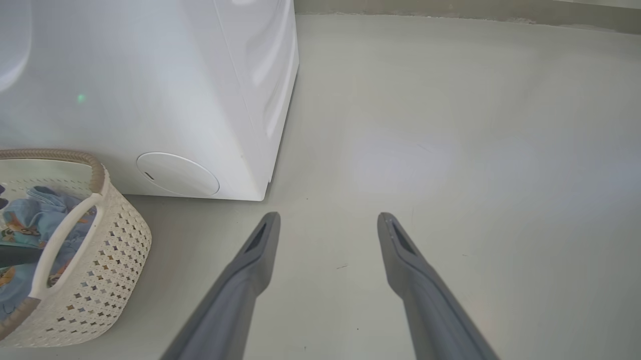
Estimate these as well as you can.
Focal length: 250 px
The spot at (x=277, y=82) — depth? About 40.3 cm
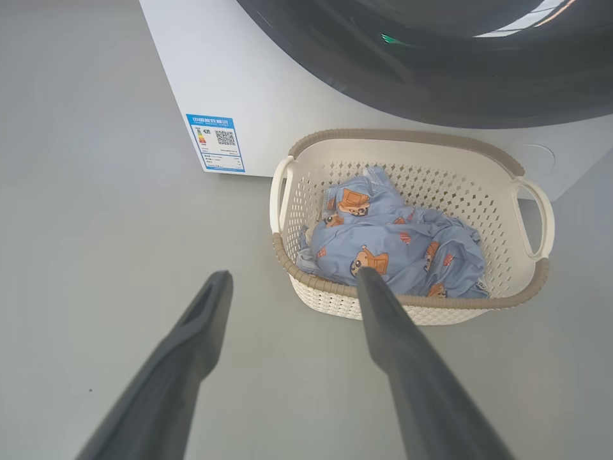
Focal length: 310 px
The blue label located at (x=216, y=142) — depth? About 45.0 cm
